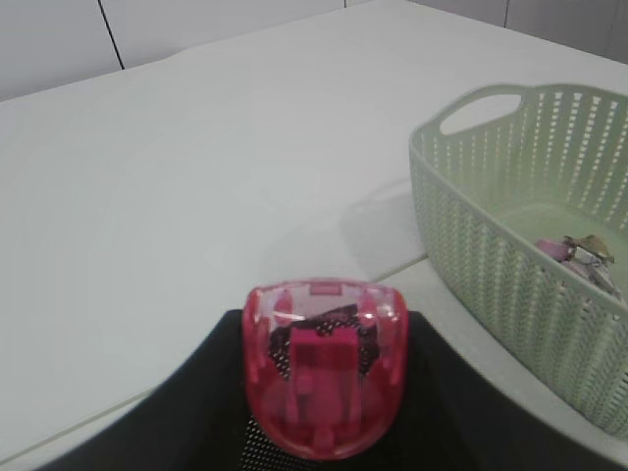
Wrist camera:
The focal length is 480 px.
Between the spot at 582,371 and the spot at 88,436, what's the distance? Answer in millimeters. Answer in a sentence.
The segment joining the spot at 582,371 and the spot at 88,436 has a length of 248 mm.
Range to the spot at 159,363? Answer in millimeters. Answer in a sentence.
The camera is separated from the spot at 159,363 by 293 mm.
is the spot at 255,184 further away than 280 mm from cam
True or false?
true
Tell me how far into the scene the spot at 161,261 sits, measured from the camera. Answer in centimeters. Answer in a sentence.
Looking through the camera, the spot at 161,261 is about 36.7 cm away.
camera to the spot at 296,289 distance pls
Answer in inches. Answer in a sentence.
The z-distance from the camera to the spot at 296,289 is 4.1 in.
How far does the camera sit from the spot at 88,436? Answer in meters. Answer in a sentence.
From the viewpoint of this photo, the spot at 88,436 is 0.260 m away.
